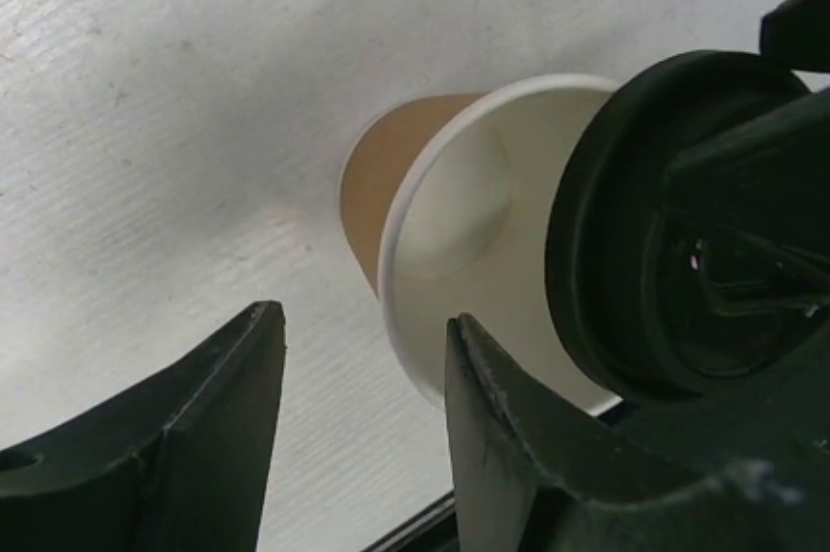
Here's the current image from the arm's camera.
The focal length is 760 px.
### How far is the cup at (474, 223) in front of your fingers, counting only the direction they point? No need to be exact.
9 centimetres

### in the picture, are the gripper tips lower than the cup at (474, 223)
yes

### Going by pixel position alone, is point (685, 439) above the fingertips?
no

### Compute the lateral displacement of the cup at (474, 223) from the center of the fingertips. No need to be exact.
right 3 centimetres

